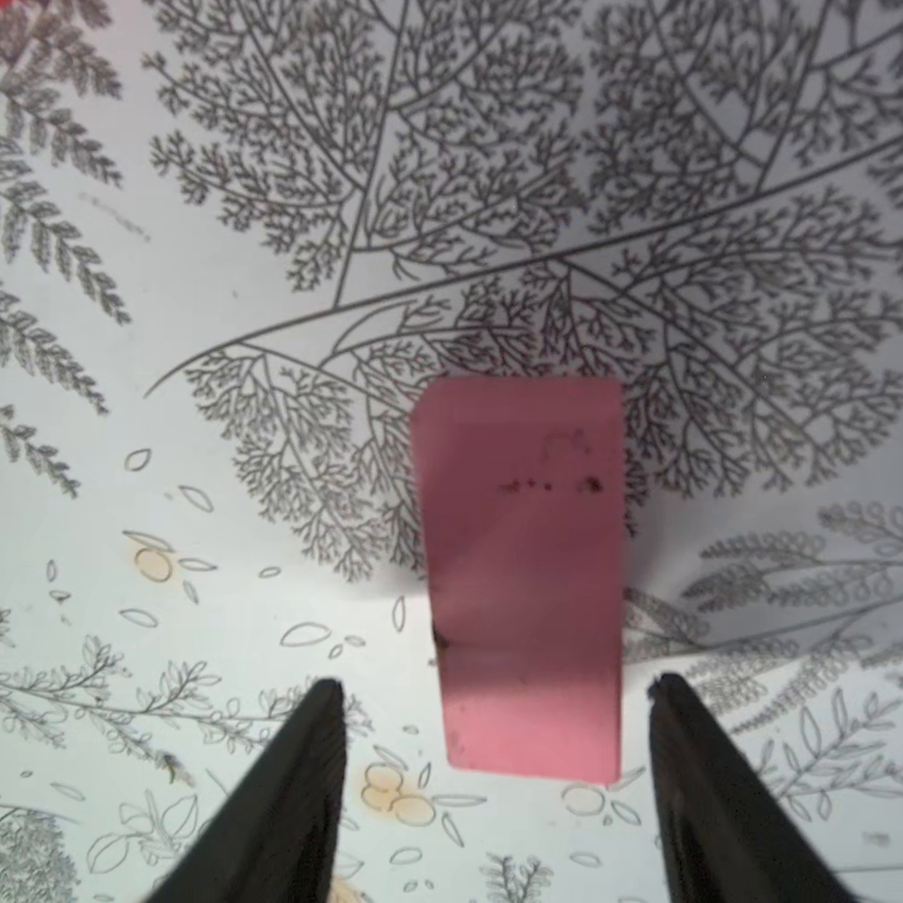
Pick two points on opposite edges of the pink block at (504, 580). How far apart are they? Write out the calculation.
Physical span ≈ 2.7 cm
Opposite edges: (429, 580), (622, 580)
Apparent span = 622 − 429 = 193 px
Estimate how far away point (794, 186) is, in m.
0.08
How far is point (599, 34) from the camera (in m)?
0.08
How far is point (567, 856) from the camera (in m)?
0.13
